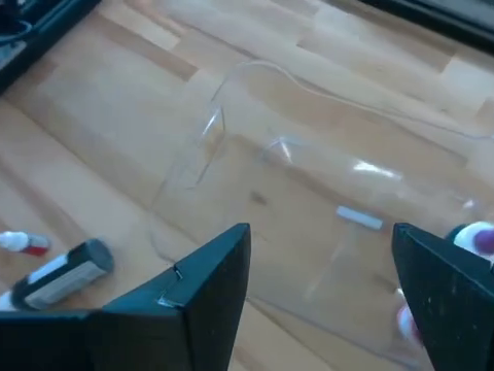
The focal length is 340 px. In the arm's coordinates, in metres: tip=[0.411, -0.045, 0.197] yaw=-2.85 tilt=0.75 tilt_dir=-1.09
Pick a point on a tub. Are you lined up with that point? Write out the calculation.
Tub: at (383, 186)
Spot straight below the gripper: (349, 291)
Error right in the image ≈ 0.037 m
Error up in the image ≈ 0.100 m
Image right, in the arm's axes = (cos(yaw), sin(yaw)) = (cos(-2.85), sin(-2.85)) = (-0.958, -0.287)
Image up, in the arm's axes = (-sin(yaw), cos(yaw)) = (0.287, -0.958)
Move = error right · image right + error up · image up = 0.037 · (-0.958, -0.287) + 0.100 · (0.287, -0.958) = (-0.007, -0.106) m
New position = tip + move = (0.411, -0.045) + (-0.007, -0.106) = (0.404, -0.151) m
Distance to move = √((-0.007)² + (-0.106)²) = 0.106 m
Lined up (within 0.02 m)? 0.106 ≥ 0.02, so no
